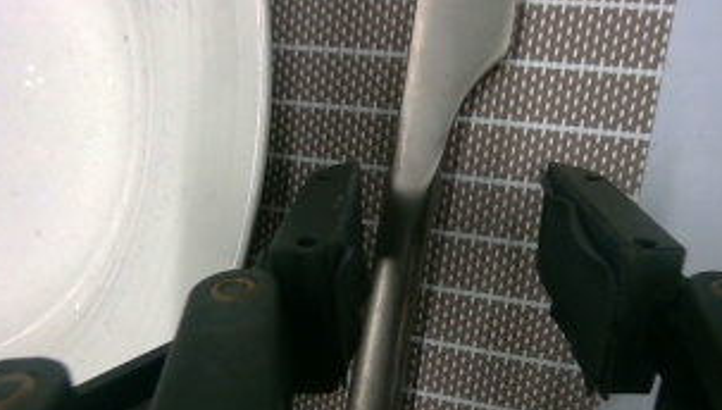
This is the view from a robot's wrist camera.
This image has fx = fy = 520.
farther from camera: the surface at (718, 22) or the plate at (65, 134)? the plate at (65, 134)
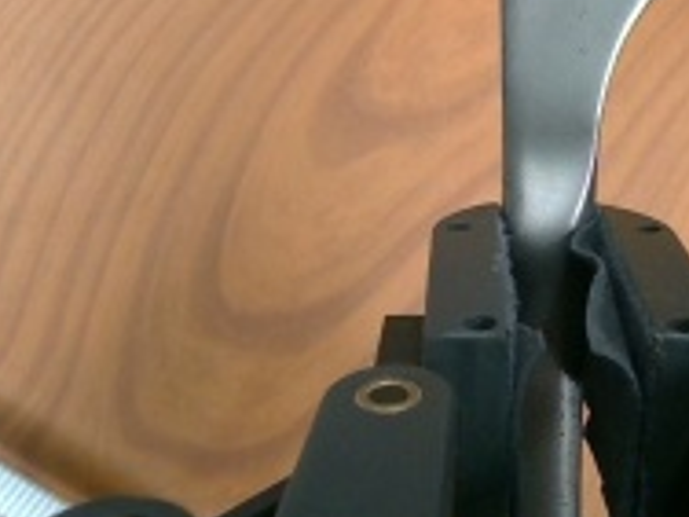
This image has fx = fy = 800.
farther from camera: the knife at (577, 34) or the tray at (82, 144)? the tray
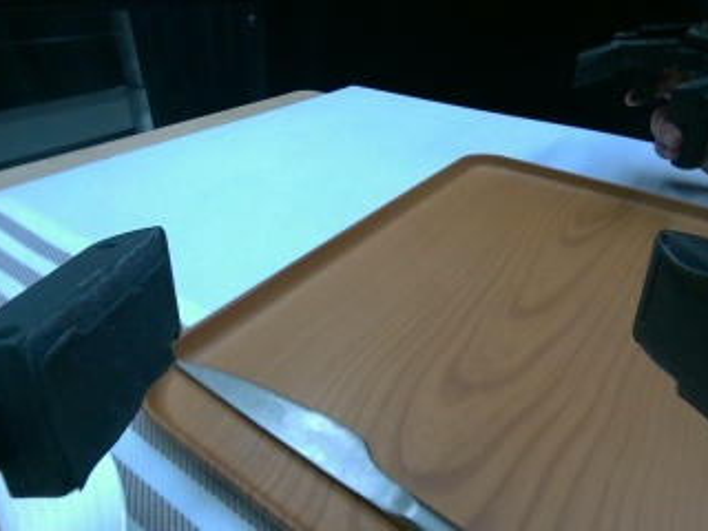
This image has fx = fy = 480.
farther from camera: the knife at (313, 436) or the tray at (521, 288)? the tray
